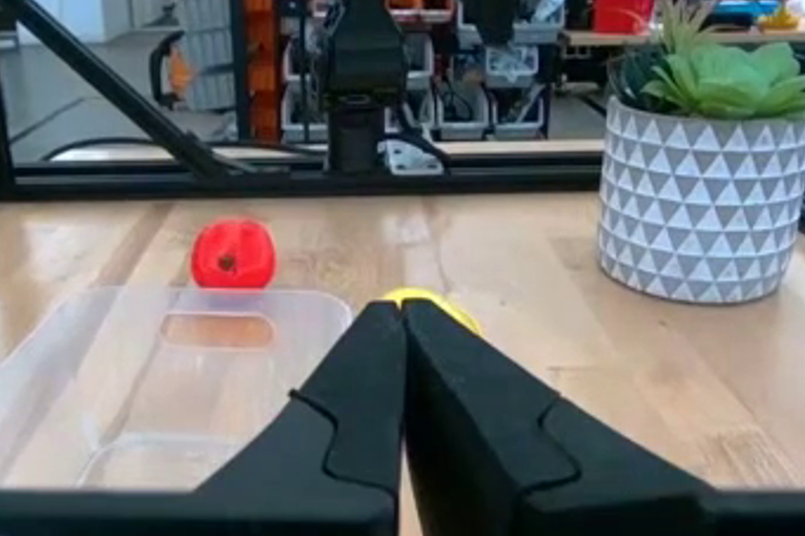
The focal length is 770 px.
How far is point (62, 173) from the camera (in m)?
0.795
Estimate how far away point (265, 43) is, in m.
2.615
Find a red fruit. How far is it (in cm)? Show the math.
Pixel: (232, 246)
Opposite edges: (192, 255), (275, 255)
Size in the image = 275 - 192 = 83 px
True size: about 5.7 cm
Distance = focal length * true size / size in the image = 770 * 5.7 / 83 = 52.9 cm
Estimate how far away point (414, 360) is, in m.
0.086
